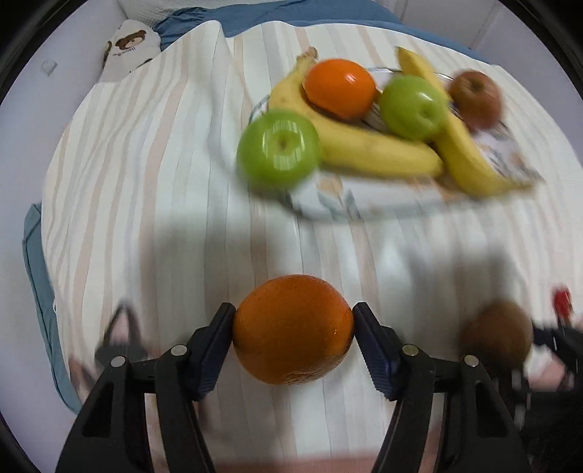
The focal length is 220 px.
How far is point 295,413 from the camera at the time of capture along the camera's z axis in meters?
0.133

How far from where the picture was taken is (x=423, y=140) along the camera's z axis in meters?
0.139

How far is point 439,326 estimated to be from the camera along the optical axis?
0.139 m

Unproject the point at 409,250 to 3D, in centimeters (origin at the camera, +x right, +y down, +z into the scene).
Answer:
(8.8, 0.2, 15.2)

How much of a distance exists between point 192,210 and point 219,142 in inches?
2.54

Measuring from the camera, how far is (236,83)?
0.608ft

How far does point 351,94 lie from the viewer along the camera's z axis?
12.9cm

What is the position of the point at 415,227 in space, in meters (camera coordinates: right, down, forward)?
(0.095, -0.015, 0.154)

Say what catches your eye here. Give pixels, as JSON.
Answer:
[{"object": "bear-print pillow", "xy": [127, 43]}, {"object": "blurred pear", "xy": [496, 334]}]

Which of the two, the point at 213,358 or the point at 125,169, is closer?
the point at 213,358

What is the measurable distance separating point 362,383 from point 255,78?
0.979 feet

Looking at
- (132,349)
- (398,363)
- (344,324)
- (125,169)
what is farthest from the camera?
(125,169)

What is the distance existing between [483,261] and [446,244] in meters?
0.042

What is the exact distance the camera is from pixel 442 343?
13.5 centimetres

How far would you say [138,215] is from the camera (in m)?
0.154

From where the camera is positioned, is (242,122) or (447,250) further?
(242,122)

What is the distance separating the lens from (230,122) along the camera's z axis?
175mm

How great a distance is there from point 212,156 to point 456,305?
0.234 m
